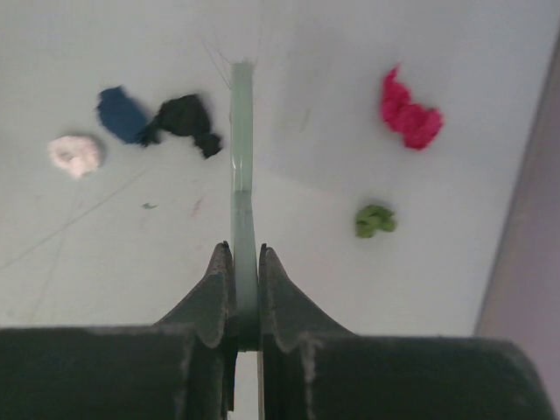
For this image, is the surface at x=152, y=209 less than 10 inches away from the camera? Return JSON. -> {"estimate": false}
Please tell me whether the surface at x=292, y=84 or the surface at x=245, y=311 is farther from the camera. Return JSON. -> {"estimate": "surface at x=292, y=84"}
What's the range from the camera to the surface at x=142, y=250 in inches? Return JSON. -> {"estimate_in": 13.9}
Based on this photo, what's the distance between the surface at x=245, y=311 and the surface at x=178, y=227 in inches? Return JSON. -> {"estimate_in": 11.5}
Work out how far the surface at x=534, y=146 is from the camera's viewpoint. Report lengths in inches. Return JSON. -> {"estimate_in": 17.3}
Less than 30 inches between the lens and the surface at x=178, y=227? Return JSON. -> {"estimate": true}
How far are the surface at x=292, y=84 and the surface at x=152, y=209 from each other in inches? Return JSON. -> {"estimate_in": 7.5}
